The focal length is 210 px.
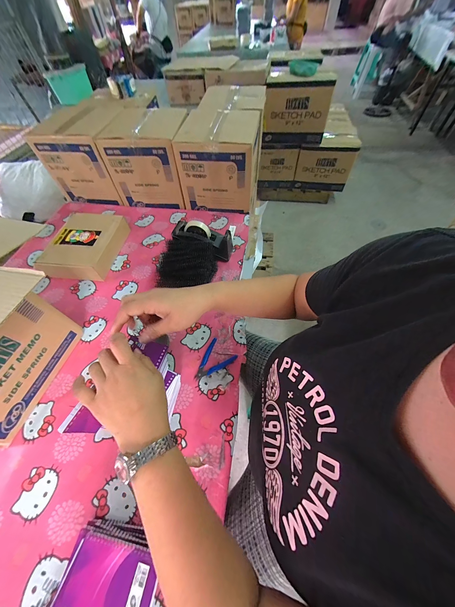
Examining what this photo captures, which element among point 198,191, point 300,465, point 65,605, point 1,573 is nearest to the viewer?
point 300,465

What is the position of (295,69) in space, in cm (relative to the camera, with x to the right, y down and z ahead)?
(42.4, -145.1, 132.2)

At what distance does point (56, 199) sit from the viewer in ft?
4.386

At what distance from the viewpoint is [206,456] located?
45.5cm

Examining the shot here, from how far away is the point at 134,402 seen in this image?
0.256 m

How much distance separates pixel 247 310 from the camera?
40.0 cm

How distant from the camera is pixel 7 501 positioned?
0.431 m

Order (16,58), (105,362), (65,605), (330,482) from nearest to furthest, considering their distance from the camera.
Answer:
(330,482)
(105,362)
(65,605)
(16,58)

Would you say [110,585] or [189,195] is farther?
[189,195]

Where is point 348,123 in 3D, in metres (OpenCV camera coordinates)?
(1.011, -1.506, 1.783)

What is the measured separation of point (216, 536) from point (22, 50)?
9.050 feet

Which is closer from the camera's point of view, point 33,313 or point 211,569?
point 211,569

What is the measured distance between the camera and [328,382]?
24.5cm

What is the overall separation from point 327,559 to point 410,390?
15.6 cm

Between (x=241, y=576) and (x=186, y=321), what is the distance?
11.09 inches

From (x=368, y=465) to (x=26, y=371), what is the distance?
0.655m

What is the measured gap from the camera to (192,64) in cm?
183.8

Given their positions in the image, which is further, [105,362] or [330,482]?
[105,362]

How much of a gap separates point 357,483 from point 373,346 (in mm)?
120

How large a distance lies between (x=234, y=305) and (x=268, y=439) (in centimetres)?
20.3

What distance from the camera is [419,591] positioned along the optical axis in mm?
128

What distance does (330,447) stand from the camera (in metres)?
0.219

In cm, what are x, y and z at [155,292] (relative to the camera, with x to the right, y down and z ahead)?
(-10.6, -1.6, 31.3)
